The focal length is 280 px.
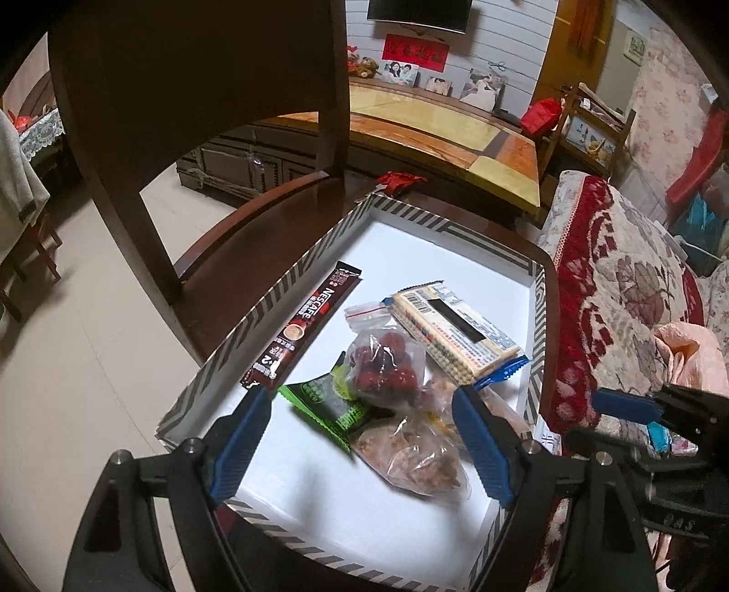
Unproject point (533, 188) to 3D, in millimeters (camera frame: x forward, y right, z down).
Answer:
(487, 382, -279)

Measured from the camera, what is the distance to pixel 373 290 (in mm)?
265

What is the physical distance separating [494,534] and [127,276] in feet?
3.902

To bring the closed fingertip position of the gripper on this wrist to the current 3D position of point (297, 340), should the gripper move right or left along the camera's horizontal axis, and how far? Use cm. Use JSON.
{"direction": "left", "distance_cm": 4.9}

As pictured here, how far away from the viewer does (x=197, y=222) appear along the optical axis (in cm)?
95.7

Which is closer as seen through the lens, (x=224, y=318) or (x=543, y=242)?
(x=224, y=318)

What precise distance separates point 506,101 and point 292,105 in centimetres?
180.2

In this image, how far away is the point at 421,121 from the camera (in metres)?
0.654

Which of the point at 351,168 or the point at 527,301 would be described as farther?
the point at 351,168

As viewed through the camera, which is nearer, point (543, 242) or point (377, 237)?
point (377, 237)

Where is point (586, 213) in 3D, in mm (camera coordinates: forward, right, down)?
(391, 445, -200)

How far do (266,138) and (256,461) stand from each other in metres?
0.850

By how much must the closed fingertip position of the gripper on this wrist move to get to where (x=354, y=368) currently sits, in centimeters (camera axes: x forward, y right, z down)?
(2.9, -0.3, -0.4)

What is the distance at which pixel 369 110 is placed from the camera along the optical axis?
26.18 inches

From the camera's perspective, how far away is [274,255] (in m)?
0.291

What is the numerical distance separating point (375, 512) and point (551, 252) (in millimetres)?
503

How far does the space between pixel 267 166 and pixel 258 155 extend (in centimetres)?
5.3

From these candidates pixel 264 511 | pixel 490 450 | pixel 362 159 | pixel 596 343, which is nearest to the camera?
pixel 490 450

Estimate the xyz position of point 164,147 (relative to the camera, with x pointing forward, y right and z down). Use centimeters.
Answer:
(16.6, -17.1, -14.5)

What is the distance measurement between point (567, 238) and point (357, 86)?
1.208 meters

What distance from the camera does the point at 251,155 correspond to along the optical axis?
763 millimetres

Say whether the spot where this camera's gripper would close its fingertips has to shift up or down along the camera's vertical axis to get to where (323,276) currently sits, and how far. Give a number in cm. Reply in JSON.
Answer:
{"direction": "up", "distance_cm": 7.1}

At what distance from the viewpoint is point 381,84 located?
4.375 ft

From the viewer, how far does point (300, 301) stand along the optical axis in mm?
243

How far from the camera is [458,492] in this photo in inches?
5.69

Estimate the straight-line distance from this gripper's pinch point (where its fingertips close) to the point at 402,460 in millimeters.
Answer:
63

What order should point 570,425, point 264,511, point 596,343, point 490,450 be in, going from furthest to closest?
1. point 596,343
2. point 570,425
3. point 264,511
4. point 490,450
